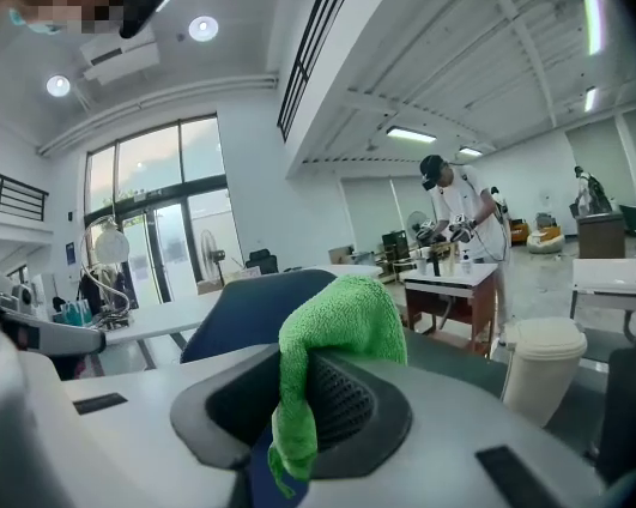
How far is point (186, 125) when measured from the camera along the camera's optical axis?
9.780 ft

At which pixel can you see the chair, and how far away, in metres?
(244, 301), 0.334 metres

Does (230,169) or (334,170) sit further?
(334,170)

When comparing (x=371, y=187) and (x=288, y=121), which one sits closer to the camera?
(x=288, y=121)

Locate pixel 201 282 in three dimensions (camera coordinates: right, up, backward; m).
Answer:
(-2.060, -0.508, -2.814)

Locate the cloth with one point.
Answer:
(337, 316)

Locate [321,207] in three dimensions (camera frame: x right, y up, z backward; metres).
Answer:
(0.085, 0.963, -3.738)

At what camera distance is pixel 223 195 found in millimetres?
3280

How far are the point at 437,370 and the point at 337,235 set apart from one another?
313.7 centimetres

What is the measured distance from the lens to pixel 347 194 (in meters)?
3.992

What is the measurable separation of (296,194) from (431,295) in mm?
2985

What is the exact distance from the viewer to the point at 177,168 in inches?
115.40

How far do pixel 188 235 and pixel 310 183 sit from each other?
2720 mm

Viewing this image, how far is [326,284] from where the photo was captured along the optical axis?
0.274m

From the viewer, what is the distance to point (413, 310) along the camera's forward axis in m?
1.435

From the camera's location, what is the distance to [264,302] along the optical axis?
1.014ft

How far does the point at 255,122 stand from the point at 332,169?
6.541ft

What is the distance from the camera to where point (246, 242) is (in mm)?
3231
